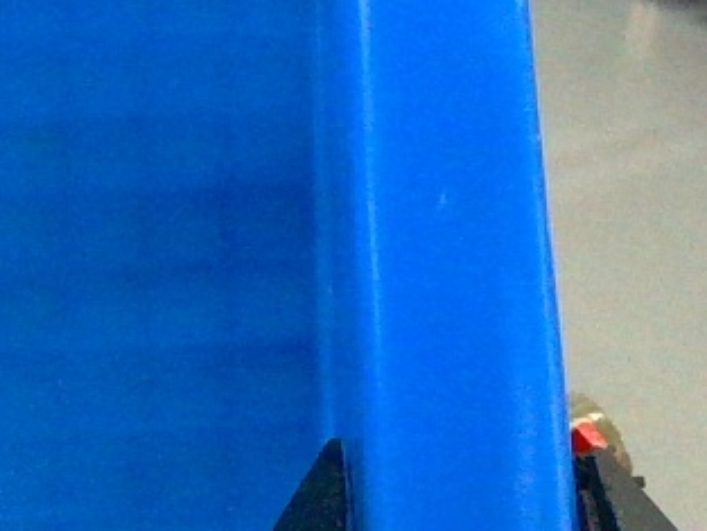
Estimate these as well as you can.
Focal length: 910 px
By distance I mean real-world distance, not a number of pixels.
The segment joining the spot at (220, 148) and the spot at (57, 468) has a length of 9.1cm.
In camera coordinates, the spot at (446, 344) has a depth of 7.3cm.
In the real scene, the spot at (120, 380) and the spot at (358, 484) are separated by 15.9cm, point to point.
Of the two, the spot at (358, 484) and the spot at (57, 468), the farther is the spot at (57, 468).
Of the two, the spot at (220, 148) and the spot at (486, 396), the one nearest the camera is the spot at (486, 396).
